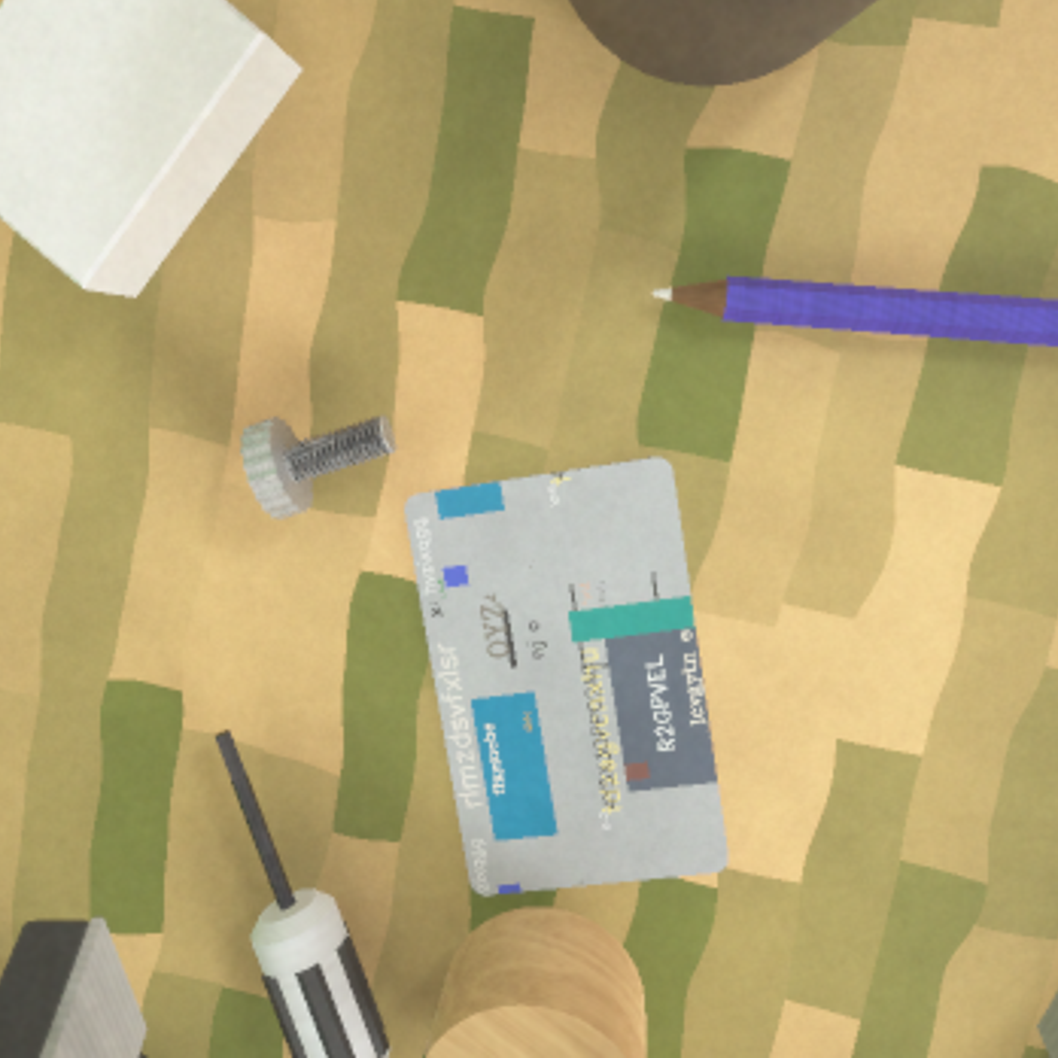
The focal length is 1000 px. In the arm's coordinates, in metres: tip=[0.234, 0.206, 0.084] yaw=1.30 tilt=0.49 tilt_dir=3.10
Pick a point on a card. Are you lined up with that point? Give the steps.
Card: pixel (570, 676)
Spot straight below the gripper: (610, 687)
Gap right in the image ≈ -0.008 m
Gap up in the image ≈ 0.002 m
Image right, in the arm's axes = (cos(yaw), sin(yaw)) = (cos(1.30), sin(1.30)) = (0.267, 0.964)
Image up, in the arm's axes = (-sin(yaw), cos(yaw)) = (-0.964, 0.267)
Move = gap right × image right + gap up × image up = -0.008 × (0.267, 0.964) + 0.002 × (-0.964, 0.267) = (-0.004, -0.007) m
Goal = tip + move = (0.234, 0.206) + (-0.004, -0.007) = (0.230, 0.199) m
Length of the move = √((-0.004)² + (-0.007)²) = 0.008 m
Lined up (within 0.02 m)? 0.008 < 0.02, so yes
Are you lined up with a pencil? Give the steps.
Pencil: pixel (940, 314)
Spot straight below the gripper: (610, 687)
Gap right in the image ≈ 0.058 m
Gap up in the image ≈ 0.073 m
Image right, in the arm's axes = (cos(yaw), sin(yaw)) = (cos(1.30), sin(1.30)) = (0.267, 0.964)
Image up, in the arm's axes = (-sin(yaw), cos(yaw)) = (-0.964, 0.267)
Move = gap right × image right + gap up × image up = 0.058 × (0.267, 0.964) + 0.073 × (-0.964, 0.267) = (-0.055, 0.075) m
Goal = tip + move = (0.234, 0.206) + (-0.055, 0.075) = (0.179, 0.281) m
Length of the move = √((-0.055)² + 0.075²) = 0.093 m
Lined up (within 0.02 m)? 0.093 ≥ 0.02, so no
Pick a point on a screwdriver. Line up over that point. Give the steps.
Screwdriver: pixel (305, 953)
Spot straight below the gripper: (610, 687)
Gap right in the image ≈ -0.059 m
Gap up in the image ≈ -0.052 m
Image right, in the arm's axes = (cos(yaw), sin(yaw)) = (cos(1.30), sin(1.30)) = (0.267, 0.964)
Image up, in the arm's axes = (-sin(yaw), cos(yaw)) = (-0.964, 0.267)
Move = gap right × image right + gap up × image up = -0.059 × (0.267, 0.964) + (-0.052) × (-0.964, 0.267) = (0.034, -0.071) m
Goal = tip + move = (0.234, 0.206) + (0.034, -0.071) = (0.268, 0.135) m
Length of the move = √(0.034² + (-0.071)²) = 0.079 m
Already lined up (within 0.02 m)? 0.079 ≥ 0.02, so no
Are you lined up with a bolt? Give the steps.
Bolt: pixel (293, 463)
Spot straight below the gripper: (610, 687)
Gap right in the image ≈ -0.061 m
Gap up in the image ≈ 0.045 m
Image right, in the arm's axes = (cos(yaw), sin(yaw)) = (cos(1.30), sin(1.30)) = (0.267, 0.964)
Image up, in the arm's axes = (-sin(yaw), cos(yaw)) = (-0.964, 0.267)
Move = gap right × image right + gap up × image up = -0.061 × (0.267, 0.964) + 0.045 × (-0.964, 0.267) = (-0.060, -0.047) m
Goal = tip + move = (0.234, 0.206) + (-0.060, -0.047) = (0.174, 0.159) m
Length of the move = √((-0.060)² + (-0.047)²) = 0.076 m
Lined up (within 0.02 m)? 0.076 ≥ 0.02, so no
